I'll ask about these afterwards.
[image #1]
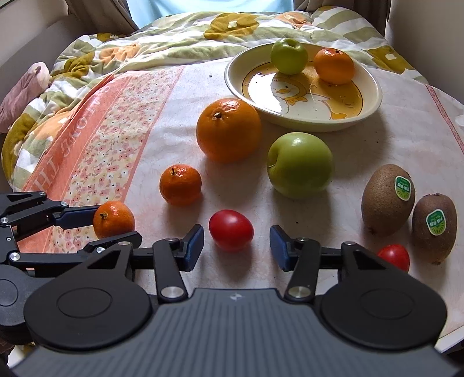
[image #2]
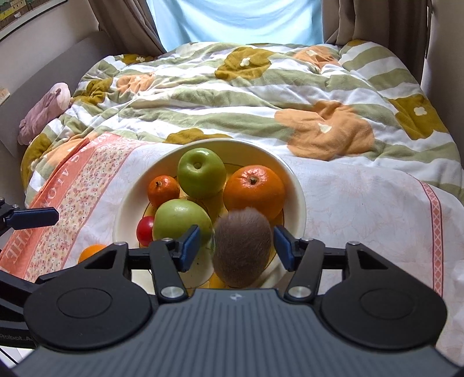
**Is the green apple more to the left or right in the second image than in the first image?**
left

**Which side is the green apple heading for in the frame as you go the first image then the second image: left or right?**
left

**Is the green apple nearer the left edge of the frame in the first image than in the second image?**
no

